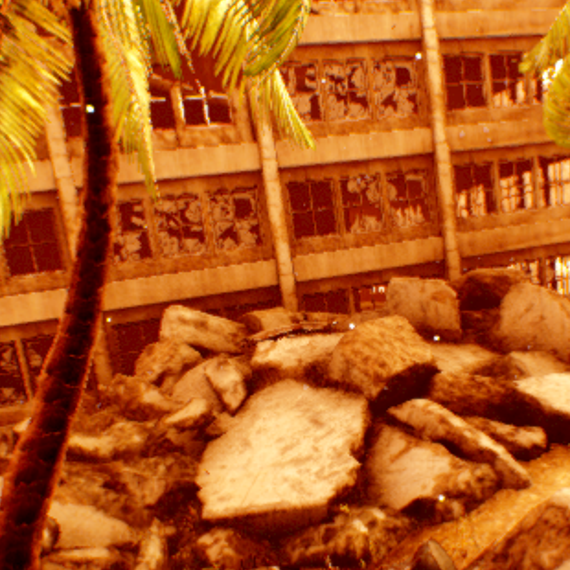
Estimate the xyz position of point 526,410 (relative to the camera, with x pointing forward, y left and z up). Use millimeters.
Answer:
(9083, -3920, -2058)

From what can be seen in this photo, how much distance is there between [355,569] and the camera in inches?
276

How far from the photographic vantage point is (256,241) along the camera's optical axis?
77.9 ft

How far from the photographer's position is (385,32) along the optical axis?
16.8m

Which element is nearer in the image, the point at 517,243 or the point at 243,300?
the point at 243,300

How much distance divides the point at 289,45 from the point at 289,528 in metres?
6.10

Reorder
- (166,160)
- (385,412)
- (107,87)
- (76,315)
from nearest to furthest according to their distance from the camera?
(76,315) → (107,87) → (385,412) → (166,160)

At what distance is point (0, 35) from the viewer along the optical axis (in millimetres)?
5850

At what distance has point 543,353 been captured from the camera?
1134 cm

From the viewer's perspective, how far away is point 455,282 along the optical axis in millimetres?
14117

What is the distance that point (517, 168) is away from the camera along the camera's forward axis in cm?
2143

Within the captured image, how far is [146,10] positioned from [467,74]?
68.8 feet

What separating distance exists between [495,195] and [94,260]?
1565cm

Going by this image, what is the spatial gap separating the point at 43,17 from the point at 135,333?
58.5 feet

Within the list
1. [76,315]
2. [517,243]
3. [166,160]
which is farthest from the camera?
[517,243]

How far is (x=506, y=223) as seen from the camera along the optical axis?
17.8 metres

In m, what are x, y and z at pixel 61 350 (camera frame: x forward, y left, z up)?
(4.02, 1.48, -0.46)

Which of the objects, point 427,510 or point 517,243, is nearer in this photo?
point 427,510

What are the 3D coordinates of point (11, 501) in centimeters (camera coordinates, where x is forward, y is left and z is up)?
(357, 167, -135)

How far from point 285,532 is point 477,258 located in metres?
12.2

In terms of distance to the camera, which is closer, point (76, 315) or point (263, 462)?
point (76, 315)

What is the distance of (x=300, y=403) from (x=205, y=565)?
11.8 feet

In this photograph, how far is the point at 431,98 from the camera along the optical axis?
55.9 feet
